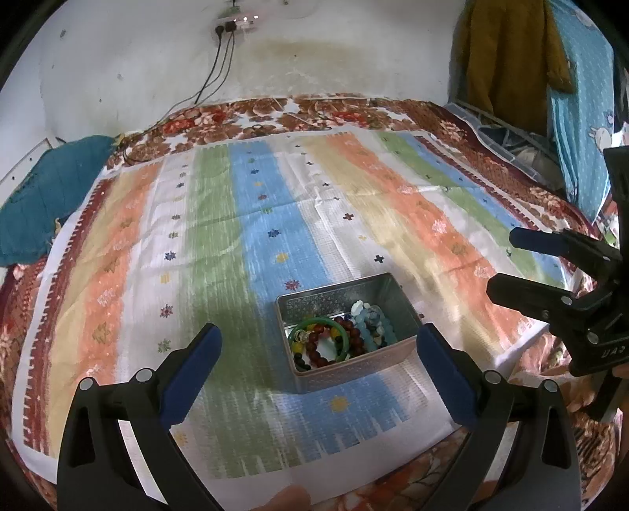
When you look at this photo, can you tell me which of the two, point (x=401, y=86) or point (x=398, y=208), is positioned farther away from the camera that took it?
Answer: point (x=401, y=86)
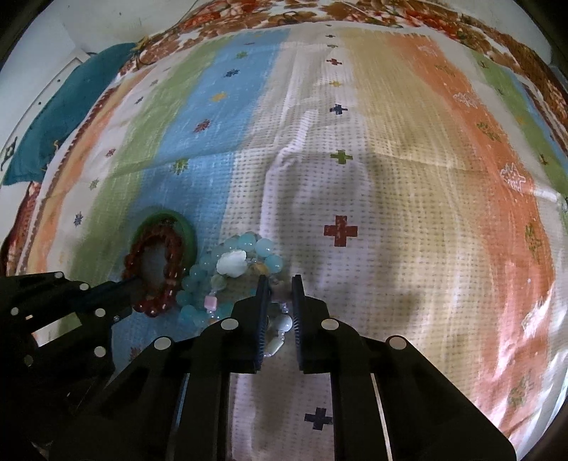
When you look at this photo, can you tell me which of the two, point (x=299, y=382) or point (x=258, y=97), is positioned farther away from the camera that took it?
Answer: point (x=258, y=97)
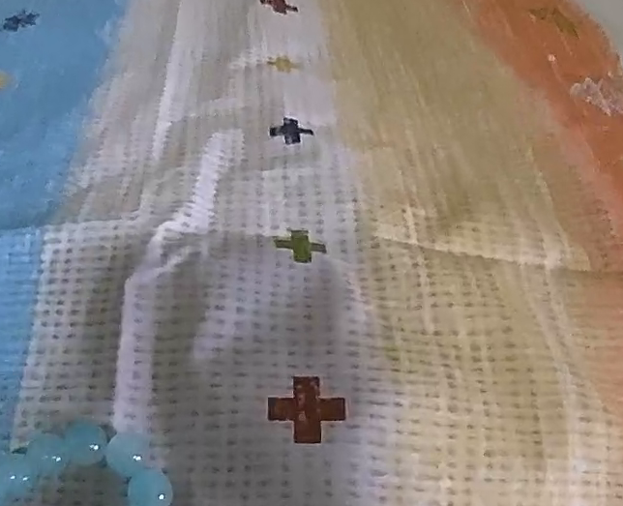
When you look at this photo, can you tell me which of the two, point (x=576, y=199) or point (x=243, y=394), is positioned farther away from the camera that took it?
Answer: point (x=576, y=199)
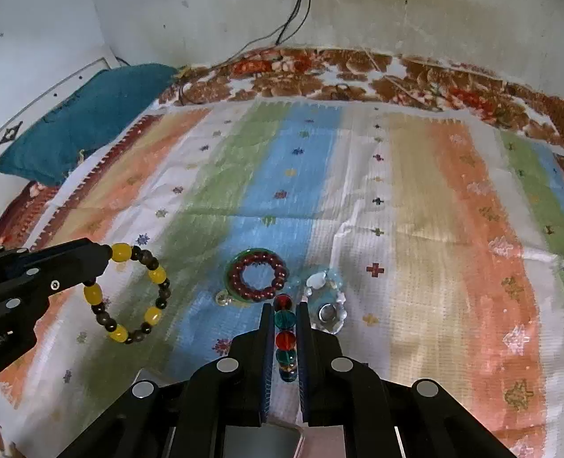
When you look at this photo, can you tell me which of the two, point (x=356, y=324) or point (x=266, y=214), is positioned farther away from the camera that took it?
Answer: point (x=266, y=214)
